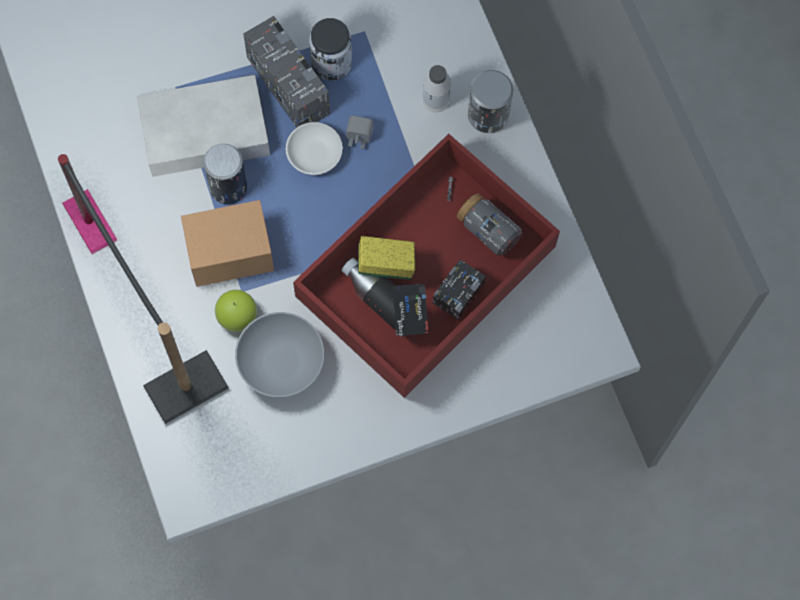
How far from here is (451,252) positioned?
3.014m

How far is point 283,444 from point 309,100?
59.4 centimetres

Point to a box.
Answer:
[459, 289]

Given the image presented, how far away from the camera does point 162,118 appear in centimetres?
303.2

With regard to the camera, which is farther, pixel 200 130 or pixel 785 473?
pixel 785 473

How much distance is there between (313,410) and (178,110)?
0.581 m

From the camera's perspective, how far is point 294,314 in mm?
2928

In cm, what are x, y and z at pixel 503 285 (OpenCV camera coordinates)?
(17.3, -2.4, 291.9)

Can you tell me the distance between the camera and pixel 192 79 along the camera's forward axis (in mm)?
3117

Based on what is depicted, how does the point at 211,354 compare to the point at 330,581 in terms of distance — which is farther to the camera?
the point at 330,581

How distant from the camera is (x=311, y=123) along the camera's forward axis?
306.0 cm

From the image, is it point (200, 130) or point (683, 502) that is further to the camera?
point (683, 502)

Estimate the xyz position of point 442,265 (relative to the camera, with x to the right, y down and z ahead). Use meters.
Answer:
(0.073, -0.060, 3.006)

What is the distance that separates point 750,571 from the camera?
12.464 ft

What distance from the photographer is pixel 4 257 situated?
401.2cm

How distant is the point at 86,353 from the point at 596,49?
1.445m

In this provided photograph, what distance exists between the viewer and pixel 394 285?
2.948 m

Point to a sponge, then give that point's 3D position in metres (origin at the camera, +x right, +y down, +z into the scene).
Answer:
[386, 258], at (-0.023, -0.070, 2.927)

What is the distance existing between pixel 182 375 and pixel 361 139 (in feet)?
1.800
